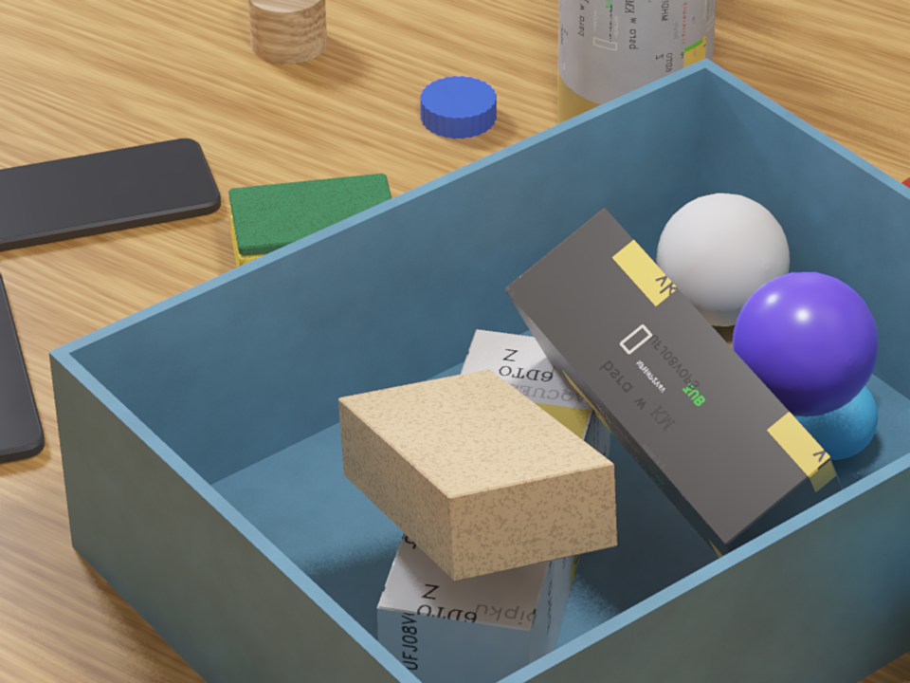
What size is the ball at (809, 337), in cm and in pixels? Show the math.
Real size ≈ 6.5 cm
Opposite edges: (762, 286), (859, 392)
Size in pixels = √((859 − 762)² + (392 − 286)²) = 144 px
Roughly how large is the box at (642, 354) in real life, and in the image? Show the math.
Real size ≈ 16.5 cm
Opposite edges: (552, 250), (786, 520)
Size in pixels = √((786 − 552)² + (520 − 250)²) = 357 px
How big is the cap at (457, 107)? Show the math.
Real size ≈ 4.4 cm
Opposite edges: (420, 107), (496, 107)
Size in pixels = 496 − 420 = 76 px
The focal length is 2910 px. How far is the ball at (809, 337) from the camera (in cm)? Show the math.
Distance from the camera = focal length × real size ÷ size in pixels = 2910 × 6.5 ÷ 144 = 131.4 cm
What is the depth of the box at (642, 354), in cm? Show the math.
Distance from the camera = focal length × real size ÷ size in pixels = 2910 × 16.5 ÷ 357 = 134.5 cm
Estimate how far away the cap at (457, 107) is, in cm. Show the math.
Distance from the camera = focal length × real size ÷ size in pixels = 2910 × 4.4 ÷ 76 = 168.5 cm
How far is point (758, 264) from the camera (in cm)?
143.2
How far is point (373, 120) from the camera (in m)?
1.690
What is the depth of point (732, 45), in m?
1.751
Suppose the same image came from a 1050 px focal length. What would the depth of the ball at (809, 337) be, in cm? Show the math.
Distance from the camera = focal length × real size ÷ size in pixels = 1050 × 6.5 ÷ 144 = 47.4 cm
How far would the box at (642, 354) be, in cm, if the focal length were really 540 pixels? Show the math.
Distance from the camera = focal length × real size ÷ size in pixels = 540 × 16.5 ÷ 357 = 25.0 cm
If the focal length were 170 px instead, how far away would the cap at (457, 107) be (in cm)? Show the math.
Distance from the camera = focal length × real size ÷ size in pixels = 170 × 4.4 ÷ 76 = 9.8 cm
